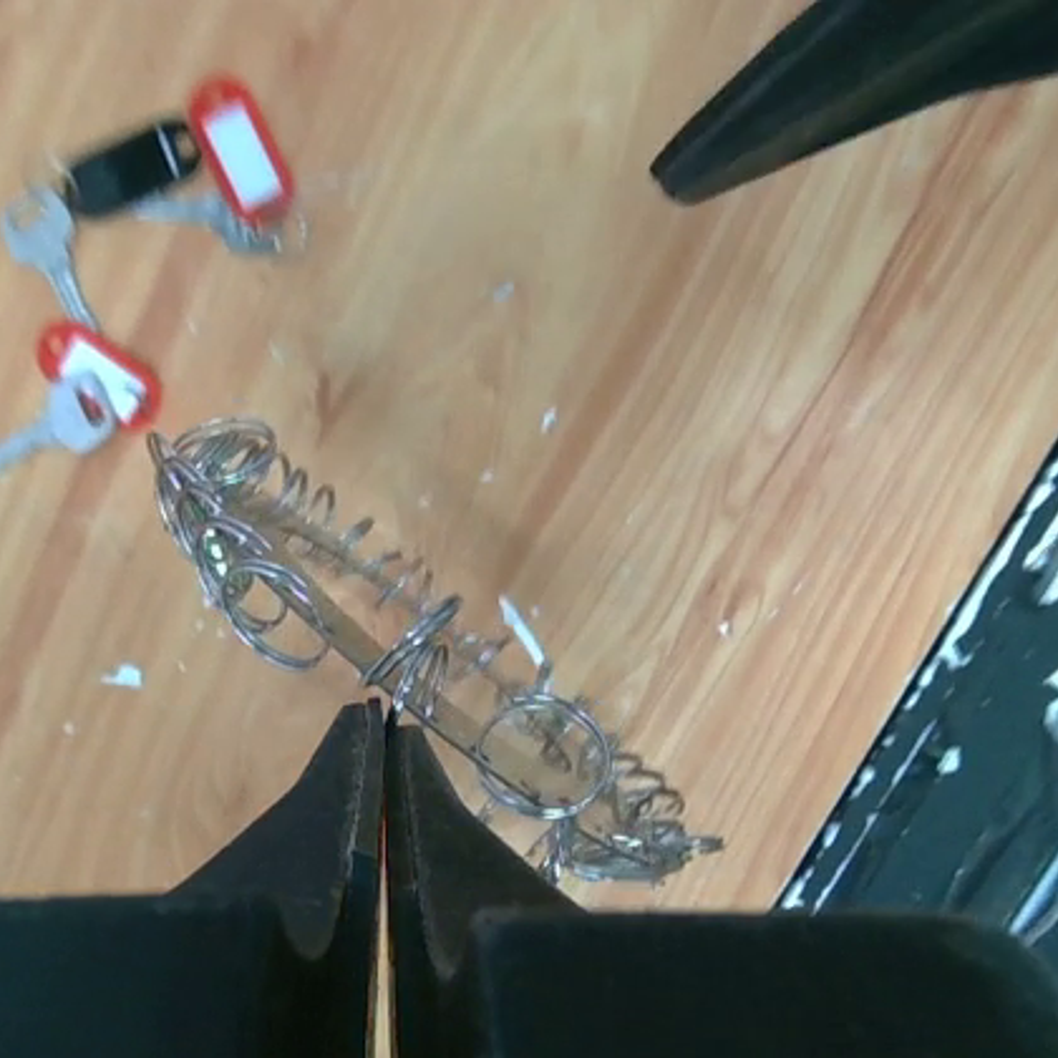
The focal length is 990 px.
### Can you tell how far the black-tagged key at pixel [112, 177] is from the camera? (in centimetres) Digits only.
31.6

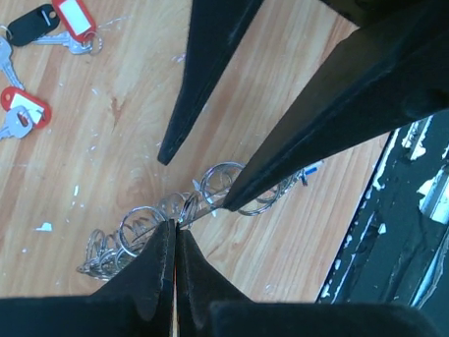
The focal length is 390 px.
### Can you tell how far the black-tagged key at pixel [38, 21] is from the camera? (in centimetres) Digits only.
31.1

